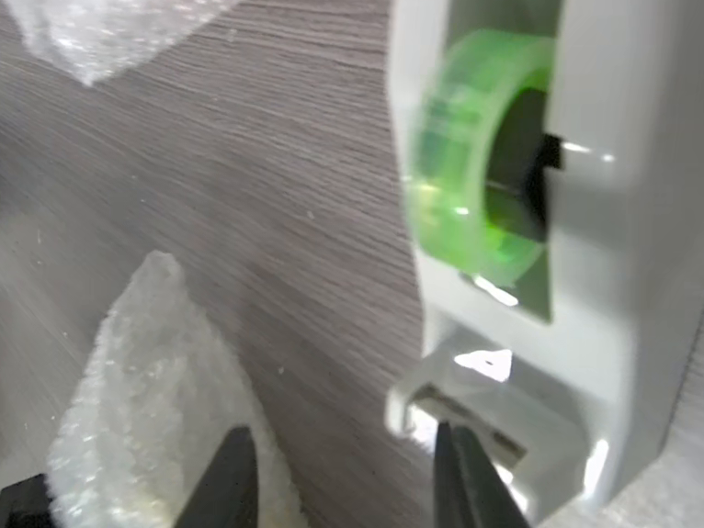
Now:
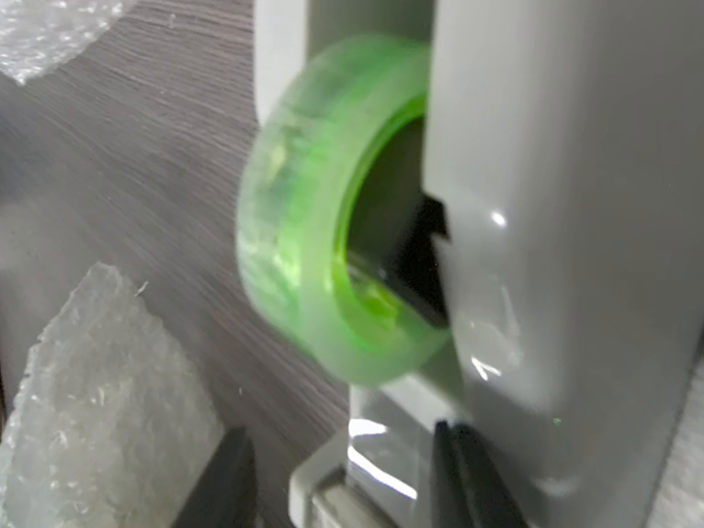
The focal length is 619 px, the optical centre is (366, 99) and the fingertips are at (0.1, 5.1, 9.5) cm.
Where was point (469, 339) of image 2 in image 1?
[560, 250]
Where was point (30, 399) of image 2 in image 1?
[107, 364]
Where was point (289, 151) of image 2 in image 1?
[442, 112]
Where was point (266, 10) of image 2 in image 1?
[408, 12]
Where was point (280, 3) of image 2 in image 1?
[422, 6]
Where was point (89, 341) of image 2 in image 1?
[148, 319]
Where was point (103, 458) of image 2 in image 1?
[165, 423]
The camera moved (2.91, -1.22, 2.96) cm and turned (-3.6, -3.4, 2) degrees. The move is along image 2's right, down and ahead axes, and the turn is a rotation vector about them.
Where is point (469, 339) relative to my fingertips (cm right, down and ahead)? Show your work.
In image 1: (560, 250)
Lens distortion: small
Corrected for the turn = (560, 250) rotated by (3.6, 3.4, -2) degrees = (603, 205)
Disparity in x = 603 − 469 = 134 px
Pixels from centre = 603 − 366 = 237 px
Depth = (focal length × move right − pixels from centre × move ahead) / disparity = (619 × 2.91 − 237 × 2.96) / 134 = (1801.29 − 701.52) / 134 = 1099.77 / 134 = 8.2 cm
Right of the camera ≈ 1.4 cm
Down from the camera ≈ 3.0 cm
Offset = (right, down, depth) − fingertips = (1.4, 3.0, 8.2) − (0.1, 5.1, 9.5) = (1.3, -2.1, -1.3) cm
Between the fingers? no
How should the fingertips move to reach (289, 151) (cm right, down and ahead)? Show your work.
In image 1: (442, 112)
Lens distortion: small
Corrected for the turn = (442, 112) rotated by (3.6, 3.4, -2) degrees = (479, 70)
Disparity in x = 479 − 289 = 190 px
Pixels from centre = 479 − 366 = 113 px
Depth = (focal length × move right − pixels from centre × move ahead) / disparity = (619 × 2.91 − 113 × 2.96) / 190 = (1801.29 − 334.48) / 190 = 1466.81 / 190 = 7.7 cm
Right of the camera = (x − centre x) × depth / focal length = (289 − 366) × 7.7 / 619 = -1.0 cm
Down from the camera = (y − centre y) × depth / focal length = (151 − 99) × 7.7 / 619 = 0.6 cm
Offset = (right, down, depth) − fingertips = (-1.0, 0.6, 7.7) − (0.1, 5.1, 9.5) = (-1.1, -4.5, -1.8) cm
Between the fingers? no
